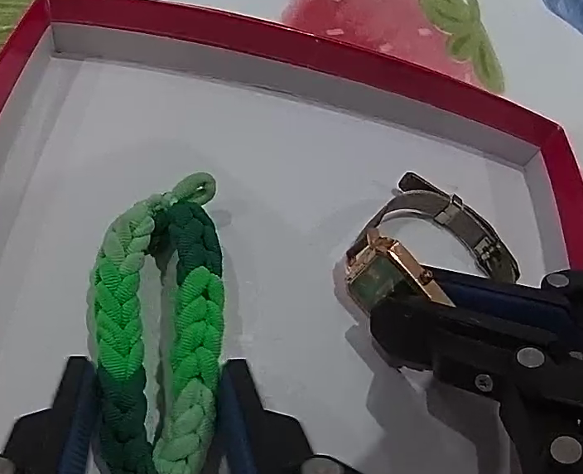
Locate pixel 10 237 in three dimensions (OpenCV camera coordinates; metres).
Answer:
(-0.075, 0.000, 0.123)

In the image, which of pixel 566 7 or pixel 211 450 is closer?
pixel 211 450

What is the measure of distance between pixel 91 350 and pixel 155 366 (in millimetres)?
17

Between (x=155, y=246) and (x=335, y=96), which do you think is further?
(x=335, y=96)

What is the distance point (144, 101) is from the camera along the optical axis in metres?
0.159

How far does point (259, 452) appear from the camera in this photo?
0.085m

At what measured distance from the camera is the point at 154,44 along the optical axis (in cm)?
16.5

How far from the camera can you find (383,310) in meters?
0.138

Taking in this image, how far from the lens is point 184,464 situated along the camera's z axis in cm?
10.7

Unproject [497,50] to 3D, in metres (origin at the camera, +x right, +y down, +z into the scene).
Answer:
(0.108, -0.090, 0.230)

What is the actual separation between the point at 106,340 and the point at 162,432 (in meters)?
0.026

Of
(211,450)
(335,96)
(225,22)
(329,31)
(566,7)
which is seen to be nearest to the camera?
(211,450)

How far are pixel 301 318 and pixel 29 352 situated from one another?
7.4cm

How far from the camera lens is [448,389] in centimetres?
14.8

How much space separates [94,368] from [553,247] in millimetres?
171

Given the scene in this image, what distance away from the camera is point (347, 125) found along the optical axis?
0.598ft

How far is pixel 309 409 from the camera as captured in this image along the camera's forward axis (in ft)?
0.432

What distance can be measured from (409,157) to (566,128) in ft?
0.371

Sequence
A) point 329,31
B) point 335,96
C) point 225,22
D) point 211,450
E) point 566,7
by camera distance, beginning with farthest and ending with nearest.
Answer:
point 566,7, point 329,31, point 335,96, point 225,22, point 211,450

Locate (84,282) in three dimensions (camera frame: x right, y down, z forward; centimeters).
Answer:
(-5.4, 1.2, 12.6)

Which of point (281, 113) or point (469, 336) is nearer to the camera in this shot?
point (469, 336)

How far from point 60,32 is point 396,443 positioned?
0.171 meters

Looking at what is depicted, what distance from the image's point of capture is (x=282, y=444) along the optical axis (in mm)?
88
